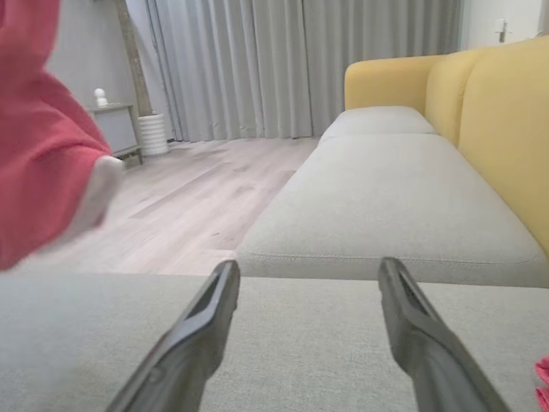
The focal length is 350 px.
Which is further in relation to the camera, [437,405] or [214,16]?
[214,16]

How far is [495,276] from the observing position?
0.52m

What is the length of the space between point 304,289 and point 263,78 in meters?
3.53

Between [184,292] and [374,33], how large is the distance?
11.360ft

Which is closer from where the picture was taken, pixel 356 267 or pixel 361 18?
pixel 356 267

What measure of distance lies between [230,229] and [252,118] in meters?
2.48

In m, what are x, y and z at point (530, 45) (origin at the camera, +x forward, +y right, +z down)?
(0.878, 0.658, -0.415)

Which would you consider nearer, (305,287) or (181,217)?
(305,287)

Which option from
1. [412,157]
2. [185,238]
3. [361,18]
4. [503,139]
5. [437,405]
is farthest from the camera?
[361,18]

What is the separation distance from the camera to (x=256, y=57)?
364.9 cm

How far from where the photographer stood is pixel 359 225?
64.4 centimetres

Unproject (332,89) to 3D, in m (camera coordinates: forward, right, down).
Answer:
(3.547, 0.579, -1.146)

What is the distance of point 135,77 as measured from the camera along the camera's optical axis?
11.079 ft

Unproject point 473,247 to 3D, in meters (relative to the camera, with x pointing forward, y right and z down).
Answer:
(0.551, 0.330, 0.068)

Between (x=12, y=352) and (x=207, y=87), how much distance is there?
12.417 ft

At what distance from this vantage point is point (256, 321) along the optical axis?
1.220 ft

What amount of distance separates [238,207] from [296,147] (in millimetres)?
1511

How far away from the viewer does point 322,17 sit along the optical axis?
11.060 feet

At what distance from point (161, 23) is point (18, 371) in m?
4.05

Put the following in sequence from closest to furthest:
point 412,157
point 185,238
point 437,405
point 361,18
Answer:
1. point 437,405
2. point 412,157
3. point 185,238
4. point 361,18

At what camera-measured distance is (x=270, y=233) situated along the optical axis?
679 mm

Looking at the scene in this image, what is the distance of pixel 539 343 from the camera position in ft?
0.98

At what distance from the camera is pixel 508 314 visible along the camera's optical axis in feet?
1.14
